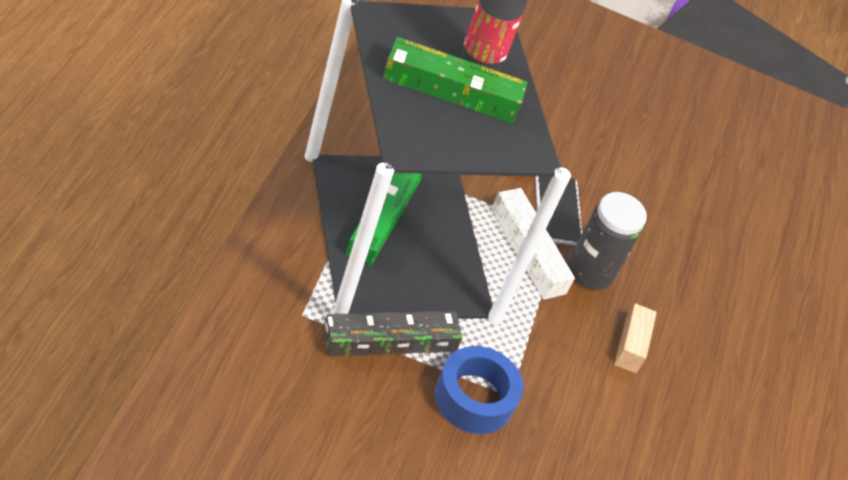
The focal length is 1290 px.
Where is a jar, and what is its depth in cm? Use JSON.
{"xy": [607, 240], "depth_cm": 190.6}
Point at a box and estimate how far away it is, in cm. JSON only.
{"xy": [392, 333], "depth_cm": 180.8}
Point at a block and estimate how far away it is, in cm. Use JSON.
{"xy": [635, 338], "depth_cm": 190.2}
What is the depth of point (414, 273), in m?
1.926
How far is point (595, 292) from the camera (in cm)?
199.5
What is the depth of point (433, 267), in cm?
194.2
